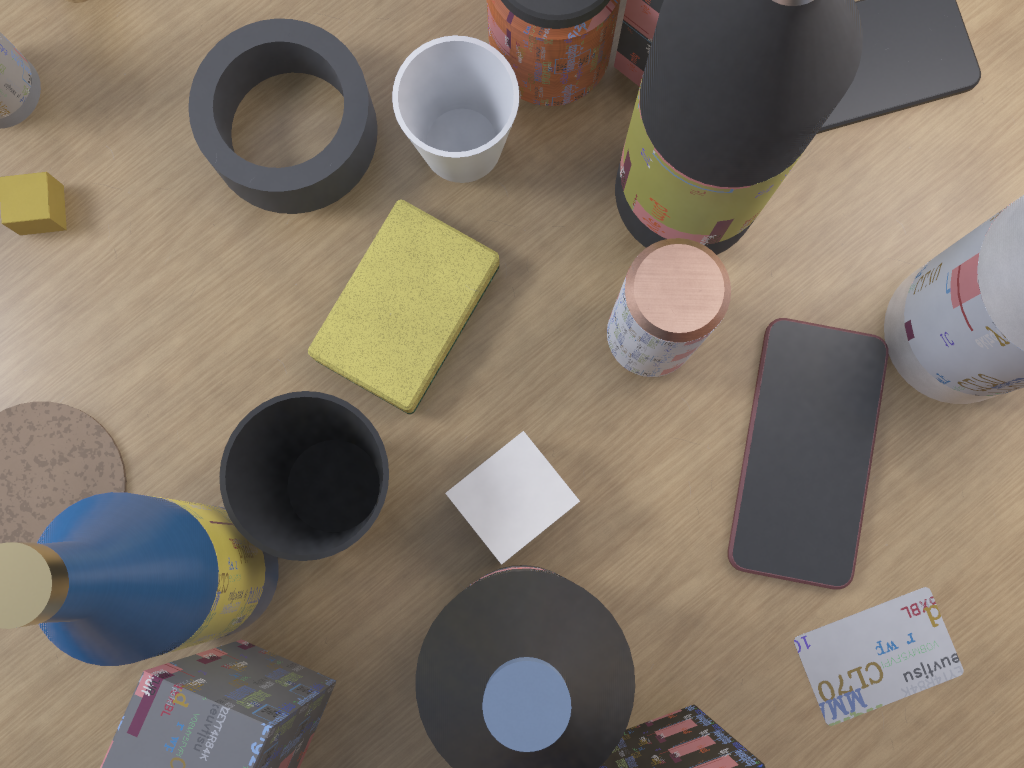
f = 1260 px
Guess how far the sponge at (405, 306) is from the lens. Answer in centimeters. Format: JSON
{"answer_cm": 73.3}
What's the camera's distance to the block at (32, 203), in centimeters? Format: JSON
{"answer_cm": 73.9}
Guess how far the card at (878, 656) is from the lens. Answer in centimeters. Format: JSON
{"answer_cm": 73.0}
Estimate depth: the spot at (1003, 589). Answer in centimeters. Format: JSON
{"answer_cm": 73.6}
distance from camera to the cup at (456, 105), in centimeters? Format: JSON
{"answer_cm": 76.7}
